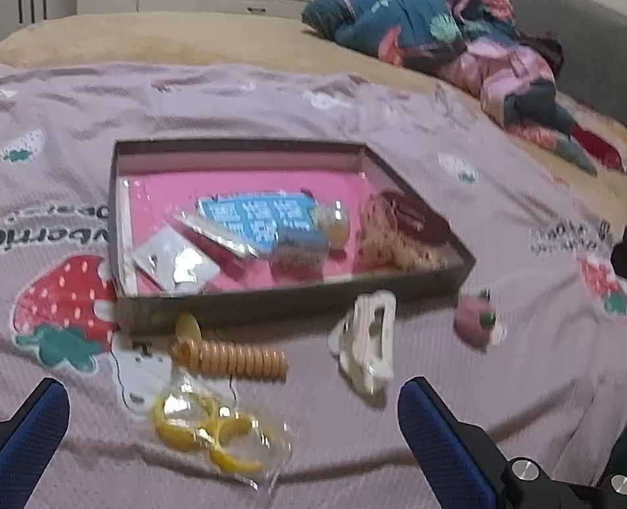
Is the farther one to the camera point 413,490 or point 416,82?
point 416,82

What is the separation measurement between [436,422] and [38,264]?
30.8cm

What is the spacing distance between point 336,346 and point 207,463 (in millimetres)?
125

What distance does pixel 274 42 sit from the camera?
44.77 inches

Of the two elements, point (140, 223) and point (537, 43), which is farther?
point (537, 43)

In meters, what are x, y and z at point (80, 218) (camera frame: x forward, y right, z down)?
(0.317, -0.205, -0.034)

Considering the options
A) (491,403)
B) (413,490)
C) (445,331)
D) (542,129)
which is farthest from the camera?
(542,129)

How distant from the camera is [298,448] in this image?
218 mm

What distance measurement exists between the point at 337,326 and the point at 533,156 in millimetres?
801

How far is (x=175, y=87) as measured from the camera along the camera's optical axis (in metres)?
0.614

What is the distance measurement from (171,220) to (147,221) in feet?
0.073

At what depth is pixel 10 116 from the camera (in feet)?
1.426

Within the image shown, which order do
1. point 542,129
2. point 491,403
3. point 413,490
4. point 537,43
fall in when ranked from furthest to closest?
point 537,43, point 542,129, point 491,403, point 413,490

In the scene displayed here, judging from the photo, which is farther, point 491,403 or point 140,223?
point 140,223

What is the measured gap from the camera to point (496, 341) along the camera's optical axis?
33.1cm

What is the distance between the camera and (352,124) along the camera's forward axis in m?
0.608

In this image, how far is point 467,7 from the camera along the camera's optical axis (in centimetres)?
115.4

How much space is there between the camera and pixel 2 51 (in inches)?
30.07

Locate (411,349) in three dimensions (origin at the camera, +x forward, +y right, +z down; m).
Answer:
(0.304, 0.078, 0.072)

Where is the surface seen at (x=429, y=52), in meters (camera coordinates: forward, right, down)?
(1.167, 0.402, -0.644)

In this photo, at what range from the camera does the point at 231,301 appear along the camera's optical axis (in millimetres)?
258

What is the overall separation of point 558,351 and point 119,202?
447 mm

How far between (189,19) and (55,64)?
781 millimetres
